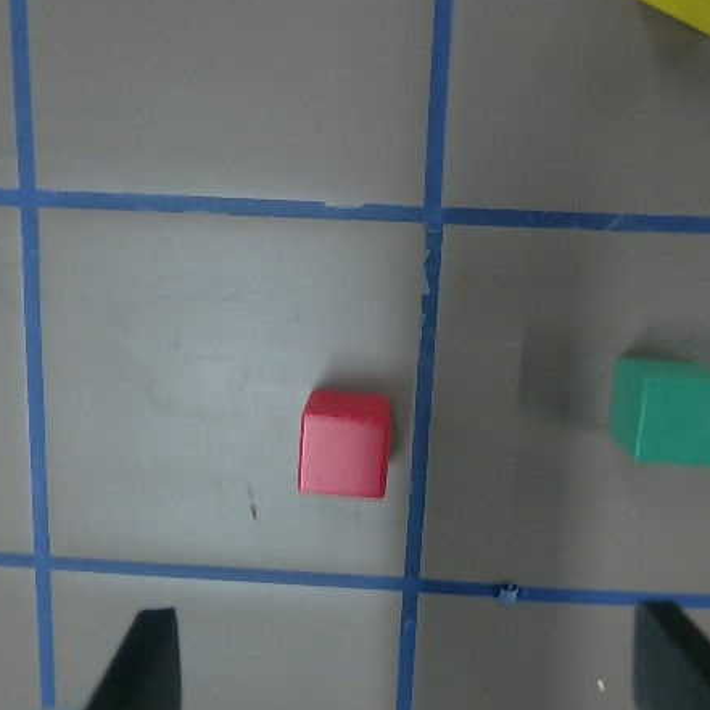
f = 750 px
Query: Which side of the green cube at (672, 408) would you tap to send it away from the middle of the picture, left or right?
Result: left
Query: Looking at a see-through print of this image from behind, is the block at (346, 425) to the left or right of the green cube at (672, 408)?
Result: right
